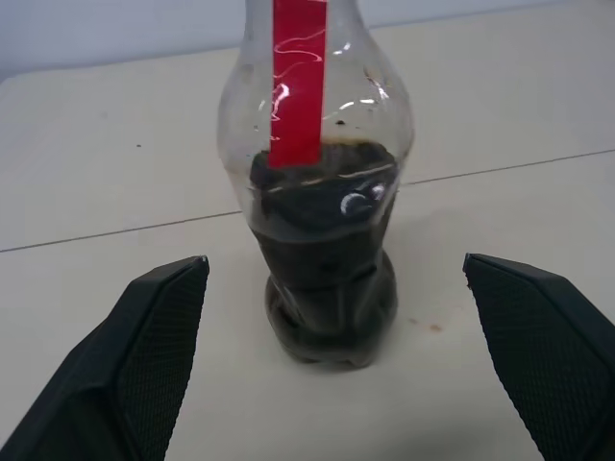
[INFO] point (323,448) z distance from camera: 13.9cm
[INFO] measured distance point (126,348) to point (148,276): 2.3cm
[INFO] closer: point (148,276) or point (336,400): Point (148,276)
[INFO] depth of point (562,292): 7.2cm
